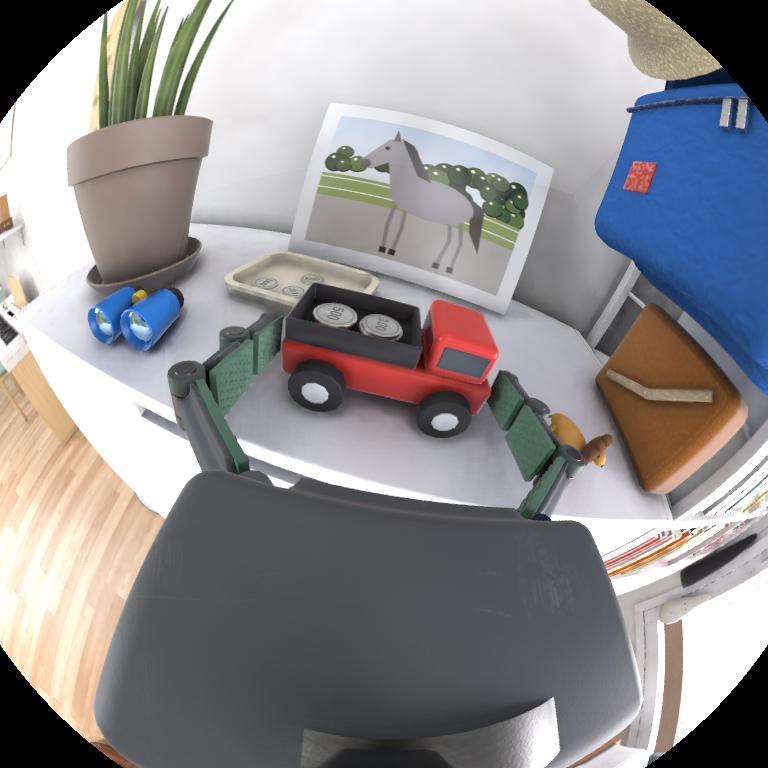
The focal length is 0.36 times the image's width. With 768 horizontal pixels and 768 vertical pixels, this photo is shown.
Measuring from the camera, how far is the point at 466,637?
27mm

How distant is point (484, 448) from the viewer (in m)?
0.171

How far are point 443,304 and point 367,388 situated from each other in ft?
0.224

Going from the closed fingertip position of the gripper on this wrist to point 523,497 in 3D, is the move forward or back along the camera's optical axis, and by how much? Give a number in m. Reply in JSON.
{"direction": "back", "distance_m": 0.021}

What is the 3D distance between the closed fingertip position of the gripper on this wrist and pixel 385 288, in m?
0.167

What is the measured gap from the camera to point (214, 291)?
22.9 centimetres

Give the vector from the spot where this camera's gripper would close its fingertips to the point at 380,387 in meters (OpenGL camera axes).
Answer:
(-0.007, -0.017, 0.011)

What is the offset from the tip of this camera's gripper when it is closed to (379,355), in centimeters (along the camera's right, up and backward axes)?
(-0.7, -0.1, 2.5)

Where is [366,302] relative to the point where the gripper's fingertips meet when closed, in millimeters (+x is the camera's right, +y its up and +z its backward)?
(-16, 37, -6)

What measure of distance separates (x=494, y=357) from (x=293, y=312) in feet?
0.358

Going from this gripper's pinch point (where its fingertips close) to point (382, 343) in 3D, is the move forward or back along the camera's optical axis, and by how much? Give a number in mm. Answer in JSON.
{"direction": "back", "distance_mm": 30}

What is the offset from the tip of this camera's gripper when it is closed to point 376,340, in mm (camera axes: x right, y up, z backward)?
(-8, 6, 31)

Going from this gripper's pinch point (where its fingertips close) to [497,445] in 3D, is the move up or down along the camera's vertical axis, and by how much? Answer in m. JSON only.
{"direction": "down", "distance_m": 0.057}

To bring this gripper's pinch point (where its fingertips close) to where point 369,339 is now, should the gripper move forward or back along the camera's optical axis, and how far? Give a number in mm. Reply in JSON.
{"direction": "back", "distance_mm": 31}

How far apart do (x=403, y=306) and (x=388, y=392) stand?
58 mm

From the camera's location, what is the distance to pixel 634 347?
0.216 m

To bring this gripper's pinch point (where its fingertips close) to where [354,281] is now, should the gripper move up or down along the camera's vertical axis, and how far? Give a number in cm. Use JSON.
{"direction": "up", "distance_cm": 9.7}

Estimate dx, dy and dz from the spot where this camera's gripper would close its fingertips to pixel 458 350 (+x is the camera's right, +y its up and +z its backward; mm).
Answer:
(34, 2, 30)

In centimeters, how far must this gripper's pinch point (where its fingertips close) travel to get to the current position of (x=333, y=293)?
5.7

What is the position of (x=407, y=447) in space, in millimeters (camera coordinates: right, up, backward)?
(14, -37, -158)
